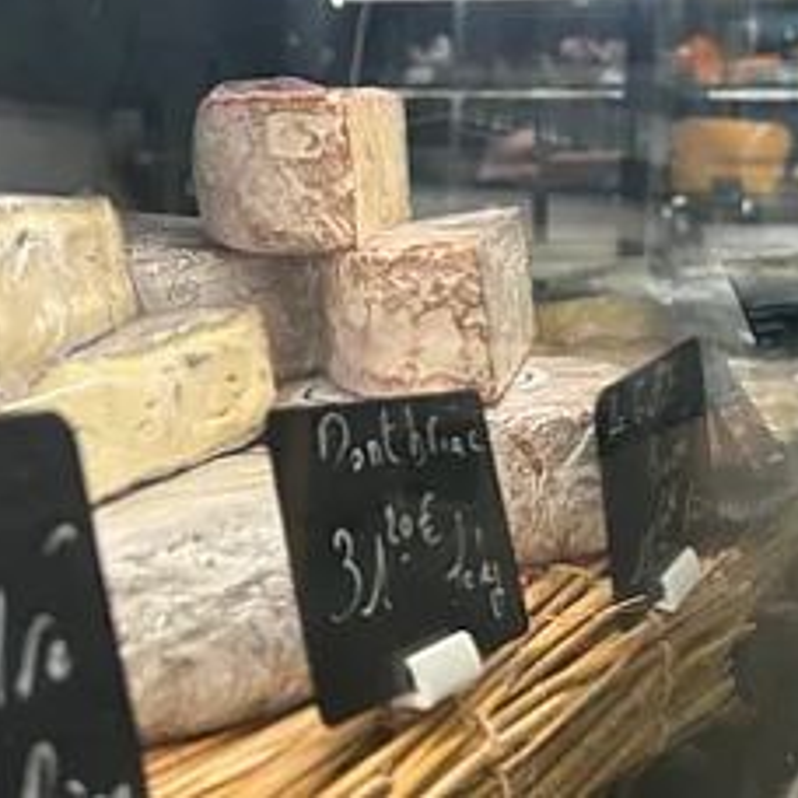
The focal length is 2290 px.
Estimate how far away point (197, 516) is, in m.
0.84
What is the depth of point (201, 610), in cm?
82.3
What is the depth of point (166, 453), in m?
0.90
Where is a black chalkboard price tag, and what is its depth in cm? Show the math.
Pixel: (393, 544)
Endpoints: (383, 400), (407, 701)
Span in pixels = √((407 - 383)² + (701 - 400)²) = 302 px
Actual span ≈ 10.6 cm
Distance from the camera = focal length × actual span / span in pixels = 2290 × 10.6 / 302 = 80.4 cm
